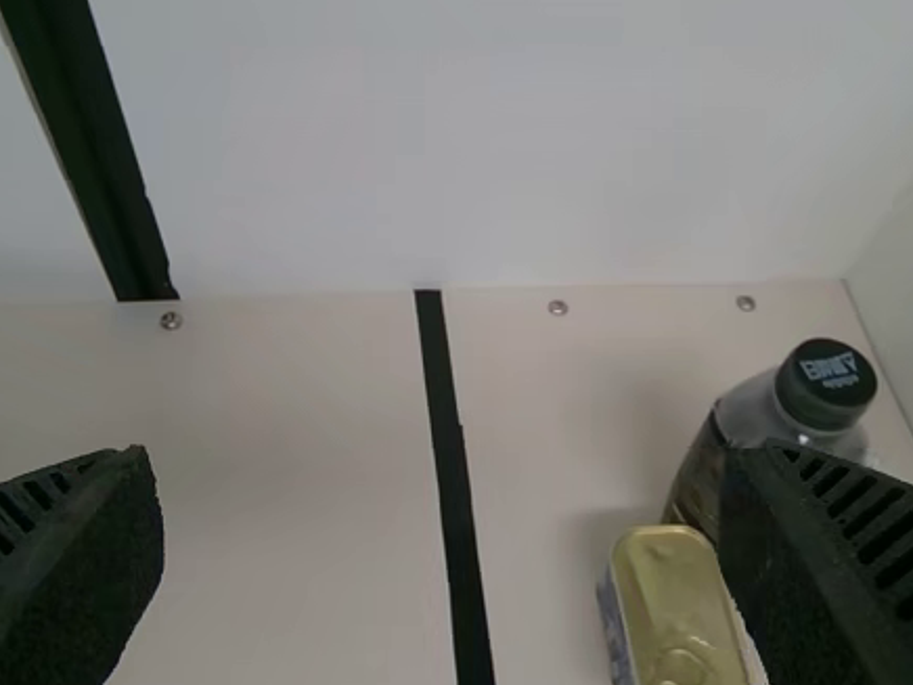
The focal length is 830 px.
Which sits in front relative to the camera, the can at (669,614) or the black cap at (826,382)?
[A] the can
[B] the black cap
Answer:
B
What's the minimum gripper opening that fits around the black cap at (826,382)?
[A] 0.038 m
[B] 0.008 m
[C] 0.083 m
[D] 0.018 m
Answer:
A
